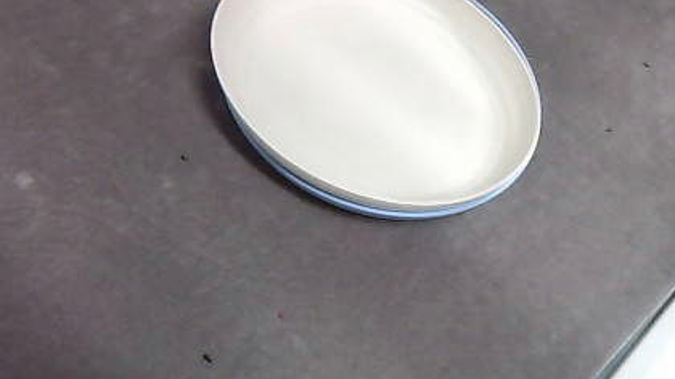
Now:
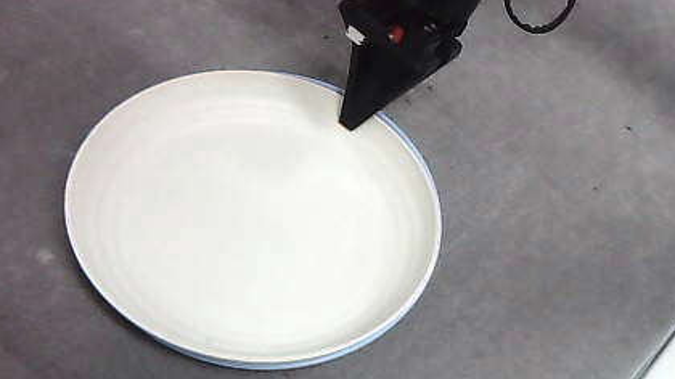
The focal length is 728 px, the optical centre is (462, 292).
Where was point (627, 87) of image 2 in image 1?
[646, 20]
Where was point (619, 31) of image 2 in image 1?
out of view
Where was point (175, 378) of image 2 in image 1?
[164, 315]
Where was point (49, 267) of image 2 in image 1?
[29, 192]
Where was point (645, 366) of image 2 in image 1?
[651, 319]
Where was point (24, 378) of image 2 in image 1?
[4, 310]
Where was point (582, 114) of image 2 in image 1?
[598, 48]
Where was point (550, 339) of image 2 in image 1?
[555, 288]
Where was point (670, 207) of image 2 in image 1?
out of view
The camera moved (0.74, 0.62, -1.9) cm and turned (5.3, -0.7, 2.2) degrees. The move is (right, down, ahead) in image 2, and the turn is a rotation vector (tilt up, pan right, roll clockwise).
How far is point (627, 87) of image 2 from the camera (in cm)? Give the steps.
Same point in image 1: (646, 20)
Lens distortion: small
With the camera's turn undone = (646, 20) rotated by (-5.3, 0.7, -2.2) degrees = (641, 87)
Disparity in x = 641 − 627 = 14 px
Pixels from centre = 641 − 462 = 179 px
Depth = (focal length × move right − pixels from centre × move ahead) ÷ disparity = (728 × 0.74 − 179 × (-1.9)) ÷ 14 = (538.72 − (-340.1)) ÷ 14 = 878.82 ÷ 14 = 62.8 cm
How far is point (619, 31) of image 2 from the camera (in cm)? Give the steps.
Same point in image 1: out of view, so can't triangulate
Depth by eye ≈ 65.7 cm
